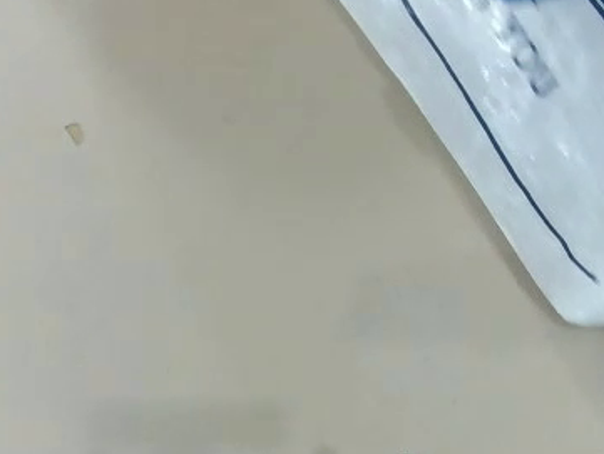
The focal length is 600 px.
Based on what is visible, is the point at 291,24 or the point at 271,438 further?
the point at 291,24

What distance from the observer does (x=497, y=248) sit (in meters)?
0.26

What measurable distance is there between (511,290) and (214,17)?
19.2 cm

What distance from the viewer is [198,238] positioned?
0.861 feet

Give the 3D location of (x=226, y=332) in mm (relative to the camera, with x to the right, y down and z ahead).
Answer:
(-32, 44, 251)

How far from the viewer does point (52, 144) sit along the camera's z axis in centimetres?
27.5

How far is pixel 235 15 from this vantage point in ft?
0.96

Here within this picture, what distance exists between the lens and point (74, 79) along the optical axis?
285 millimetres

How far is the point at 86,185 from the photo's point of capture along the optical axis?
0.27m

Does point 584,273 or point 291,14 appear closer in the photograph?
point 584,273

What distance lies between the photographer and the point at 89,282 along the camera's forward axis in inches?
10.11

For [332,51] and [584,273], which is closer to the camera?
[584,273]

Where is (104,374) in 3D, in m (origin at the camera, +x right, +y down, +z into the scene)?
(-0.085, 0.063, 0.246)

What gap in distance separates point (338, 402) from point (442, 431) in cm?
4.6

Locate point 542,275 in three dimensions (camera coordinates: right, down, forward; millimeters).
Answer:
(106, 19, 252)

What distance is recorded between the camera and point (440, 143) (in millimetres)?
274

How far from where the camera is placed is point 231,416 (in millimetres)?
242

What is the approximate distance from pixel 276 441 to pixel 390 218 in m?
0.11

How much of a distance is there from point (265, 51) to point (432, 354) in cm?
16.1

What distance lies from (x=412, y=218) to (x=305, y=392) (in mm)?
89

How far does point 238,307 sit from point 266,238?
0.106ft
